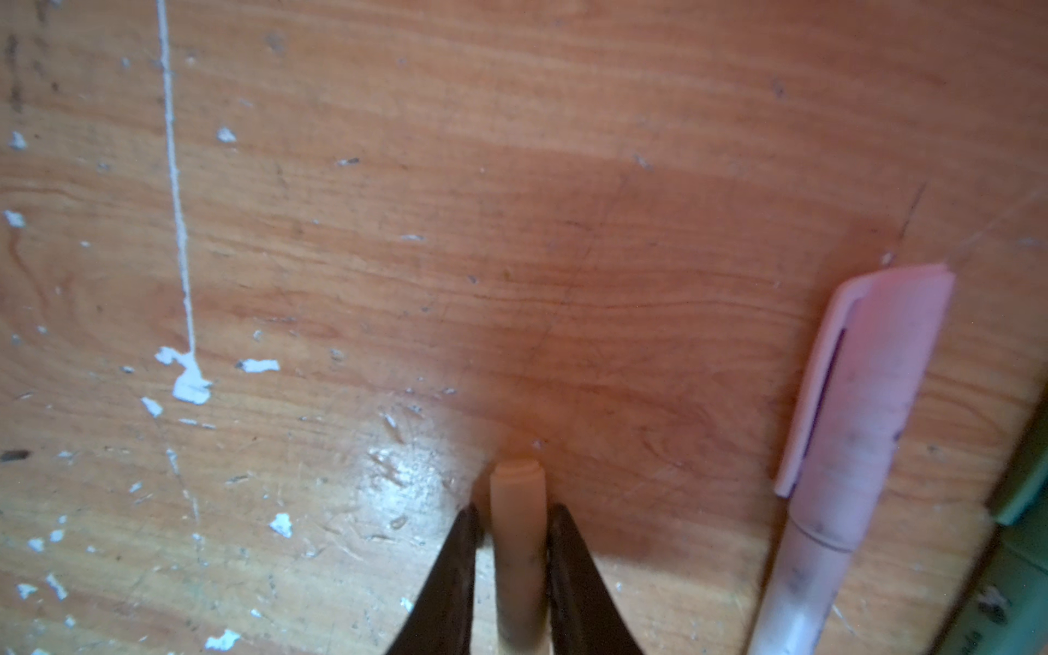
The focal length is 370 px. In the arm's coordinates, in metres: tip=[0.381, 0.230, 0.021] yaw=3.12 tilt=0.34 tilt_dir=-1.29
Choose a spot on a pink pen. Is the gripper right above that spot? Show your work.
Pink pen: pixel (879, 331)
Going straight down, the gripper lands at: (507, 526)
Offset right in the image ~ 0.077 m
Offset up in the image ~ 0.050 m
Image right, in the arm's axes = (cos(yaw), sin(yaw)) = (cos(3.12), sin(3.12)) = (-1.000, 0.022)
Image up, in the arm's axes = (-sin(yaw), cos(yaw)) = (-0.022, -1.000)
Move = offset right * image right + offset up * image up = 0.077 * (-1.000, 0.022) + 0.050 * (-0.022, -1.000) = (-0.078, -0.048) m
Target = tip + move = (0.381, 0.230) + (-0.078, -0.048) = (0.303, 0.182) m
Length of the move = sqrt((-0.078)**2 + (-0.048)**2) = 0.092 m
Lined up (within 0.02 m)? 0.092 >= 0.02, so no
